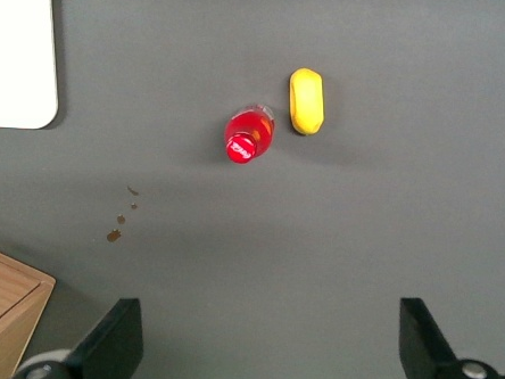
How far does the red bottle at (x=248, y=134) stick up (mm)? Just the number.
186

